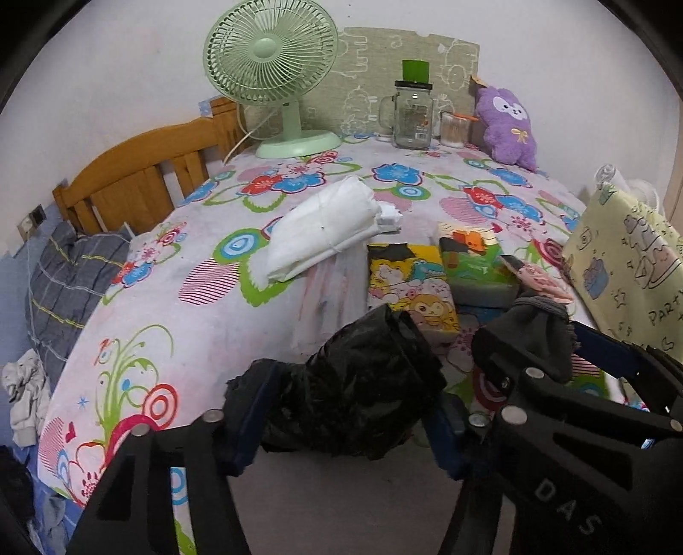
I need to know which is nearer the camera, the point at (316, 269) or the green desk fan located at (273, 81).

The point at (316, 269)

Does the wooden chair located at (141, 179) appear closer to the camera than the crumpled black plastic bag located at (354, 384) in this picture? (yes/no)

No

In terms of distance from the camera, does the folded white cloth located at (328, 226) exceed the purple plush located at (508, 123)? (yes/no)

No

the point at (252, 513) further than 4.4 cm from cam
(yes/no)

Yes

